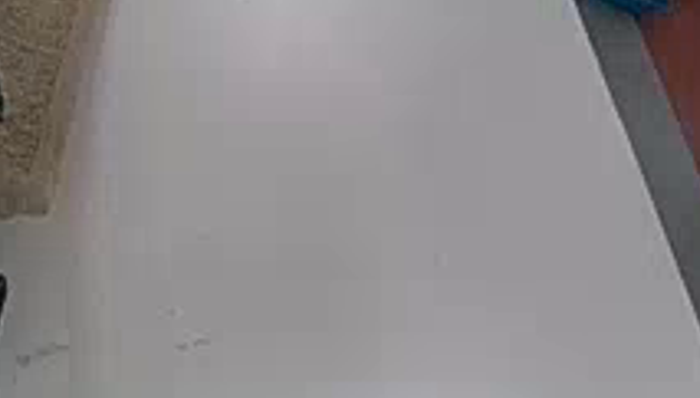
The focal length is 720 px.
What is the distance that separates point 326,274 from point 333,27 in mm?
118

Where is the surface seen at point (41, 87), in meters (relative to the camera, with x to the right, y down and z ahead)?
(-0.107, -0.039, 0.236)

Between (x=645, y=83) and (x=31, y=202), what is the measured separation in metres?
2.056

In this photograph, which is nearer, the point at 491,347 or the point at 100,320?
the point at 100,320

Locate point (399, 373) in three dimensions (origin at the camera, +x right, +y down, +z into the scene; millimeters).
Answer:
(18, 66, 277)

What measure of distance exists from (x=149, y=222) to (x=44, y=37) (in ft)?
0.252

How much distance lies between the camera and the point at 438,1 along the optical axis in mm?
373

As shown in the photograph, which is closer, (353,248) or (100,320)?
(100,320)

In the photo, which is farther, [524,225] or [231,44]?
[524,225]

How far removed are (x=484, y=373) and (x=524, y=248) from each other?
6.7 cm

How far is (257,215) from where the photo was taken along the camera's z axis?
10.54 inches

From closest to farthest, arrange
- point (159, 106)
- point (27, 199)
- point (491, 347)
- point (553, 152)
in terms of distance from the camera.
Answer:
point (27, 199) → point (159, 106) → point (491, 347) → point (553, 152)

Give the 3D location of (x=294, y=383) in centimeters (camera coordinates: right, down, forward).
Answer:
(-2.0, 6.5, 25.2)

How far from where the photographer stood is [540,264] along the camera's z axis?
1.121 ft

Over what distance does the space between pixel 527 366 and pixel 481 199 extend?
0.076 m

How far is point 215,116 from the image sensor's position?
0.898ft

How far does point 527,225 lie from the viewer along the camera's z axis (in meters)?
0.347

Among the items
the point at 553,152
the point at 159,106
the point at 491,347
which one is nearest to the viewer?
the point at 159,106

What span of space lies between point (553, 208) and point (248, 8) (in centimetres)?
17.5

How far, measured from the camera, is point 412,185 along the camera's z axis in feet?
1.038

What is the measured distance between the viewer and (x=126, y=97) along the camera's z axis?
0.838 ft

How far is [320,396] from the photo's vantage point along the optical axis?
255 millimetres

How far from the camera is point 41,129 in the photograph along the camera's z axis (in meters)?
0.230
